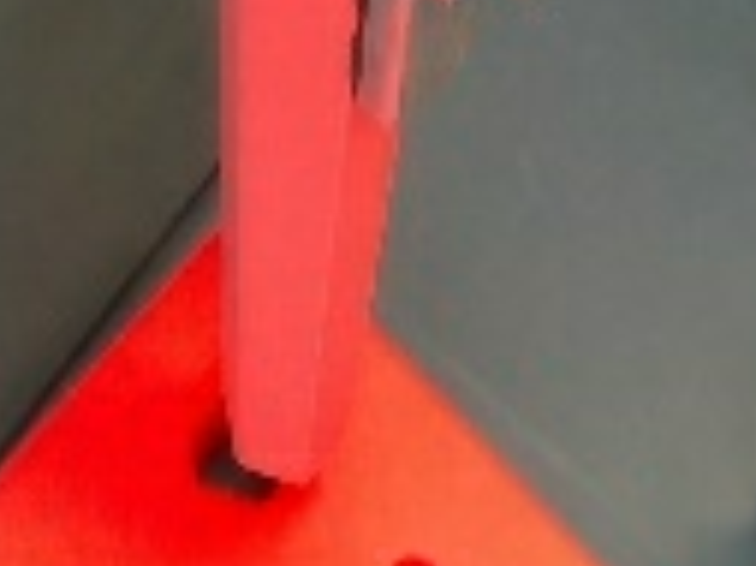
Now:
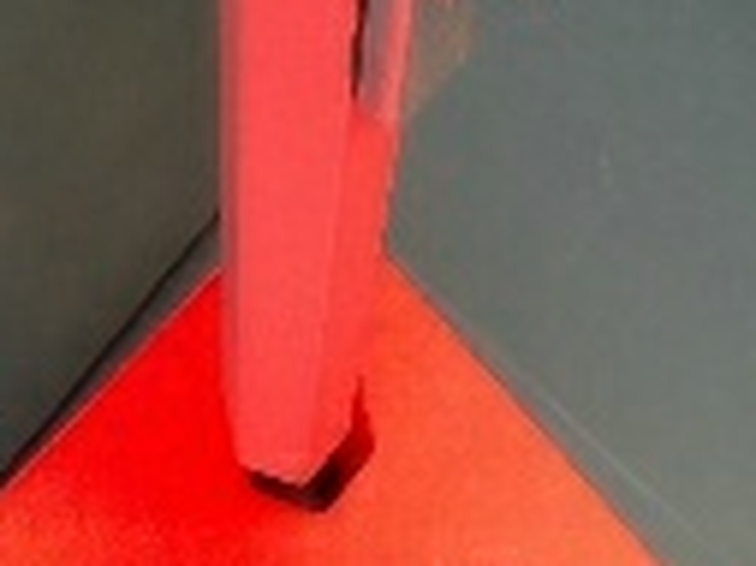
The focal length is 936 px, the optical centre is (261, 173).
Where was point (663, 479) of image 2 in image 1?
[579, 451]
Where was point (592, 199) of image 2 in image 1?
[515, 195]
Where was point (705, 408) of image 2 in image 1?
[617, 384]
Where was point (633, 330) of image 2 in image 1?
[553, 316]
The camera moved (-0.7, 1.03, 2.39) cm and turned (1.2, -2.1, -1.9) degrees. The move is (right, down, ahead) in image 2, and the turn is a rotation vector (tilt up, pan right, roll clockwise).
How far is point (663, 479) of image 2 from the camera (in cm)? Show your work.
Same point in image 1: (579, 451)
Lens distortion: small, but non-square pixels can throw off triangulation
Depth by eye ≈ 28.5 cm
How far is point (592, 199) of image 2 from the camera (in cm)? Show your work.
Same point in image 1: (515, 195)
Lens distortion: small
Corrected for the turn = (515, 195) rotated by (-1.2, 2.1, 1.9) degrees = (551, 224)
Shift in x = 551 - 592 = -41 px
Pixels from centre = 551 - 261 = 290 px
Depth = (focal length × move right - pixels from centre × move ahead) / shift = (936 × (-0.7) - 290 × 2.39) / (-41) = (-655.2 - 693.1) / (-41) = -1348.3 / (-41) = 32.9 cm
